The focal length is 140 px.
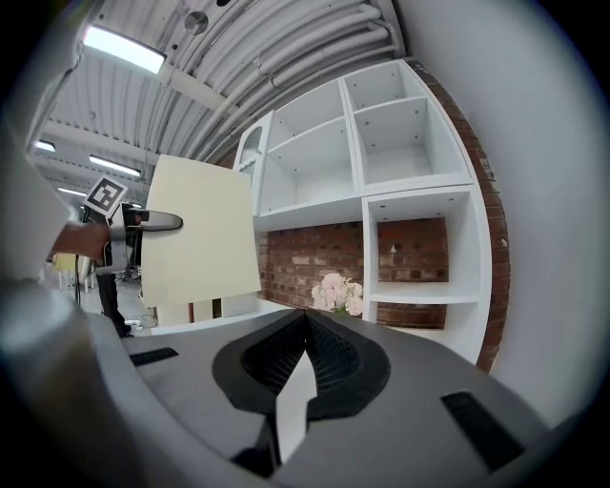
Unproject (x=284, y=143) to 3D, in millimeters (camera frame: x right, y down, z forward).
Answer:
(-93, -419, 560)

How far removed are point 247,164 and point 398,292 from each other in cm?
84.5

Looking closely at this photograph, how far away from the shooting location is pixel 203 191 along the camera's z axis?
0.921ft

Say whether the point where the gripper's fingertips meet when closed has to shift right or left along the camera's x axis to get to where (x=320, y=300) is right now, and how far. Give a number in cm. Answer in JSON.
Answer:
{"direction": "right", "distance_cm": 4.4}

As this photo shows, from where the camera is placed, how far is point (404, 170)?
1.652 feet

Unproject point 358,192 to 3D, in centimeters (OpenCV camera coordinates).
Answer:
(14.1, -12.6, 36.1)

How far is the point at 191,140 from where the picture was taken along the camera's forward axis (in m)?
1.787

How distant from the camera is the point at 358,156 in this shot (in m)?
0.370

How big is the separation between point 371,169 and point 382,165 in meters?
0.054

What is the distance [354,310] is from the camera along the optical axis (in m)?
0.294

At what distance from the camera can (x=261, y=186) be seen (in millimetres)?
594

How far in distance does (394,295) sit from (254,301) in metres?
0.816

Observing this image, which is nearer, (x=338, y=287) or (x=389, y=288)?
(x=338, y=287)

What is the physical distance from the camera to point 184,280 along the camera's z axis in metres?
0.215

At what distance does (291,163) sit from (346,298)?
678mm

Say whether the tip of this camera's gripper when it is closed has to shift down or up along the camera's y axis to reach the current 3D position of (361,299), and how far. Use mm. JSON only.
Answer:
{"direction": "down", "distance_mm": 88}

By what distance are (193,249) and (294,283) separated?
2.107 feet

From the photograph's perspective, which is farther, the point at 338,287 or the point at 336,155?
the point at 336,155

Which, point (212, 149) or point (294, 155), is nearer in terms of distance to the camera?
point (294, 155)

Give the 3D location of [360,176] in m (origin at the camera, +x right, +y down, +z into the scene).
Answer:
(0.149, -0.170, 0.362)

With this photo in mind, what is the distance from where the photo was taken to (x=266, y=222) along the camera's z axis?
681mm

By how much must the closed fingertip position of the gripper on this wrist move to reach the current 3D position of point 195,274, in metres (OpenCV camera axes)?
(-0.203, 0.015, 0.127)

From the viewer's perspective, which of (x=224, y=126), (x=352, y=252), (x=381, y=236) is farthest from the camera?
(x=224, y=126)

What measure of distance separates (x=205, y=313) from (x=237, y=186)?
1.275 metres

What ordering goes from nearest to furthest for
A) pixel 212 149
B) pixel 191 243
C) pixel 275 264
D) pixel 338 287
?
1. pixel 191 243
2. pixel 338 287
3. pixel 275 264
4. pixel 212 149

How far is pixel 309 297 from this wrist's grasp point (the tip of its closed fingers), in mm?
703

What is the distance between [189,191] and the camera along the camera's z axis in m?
0.257
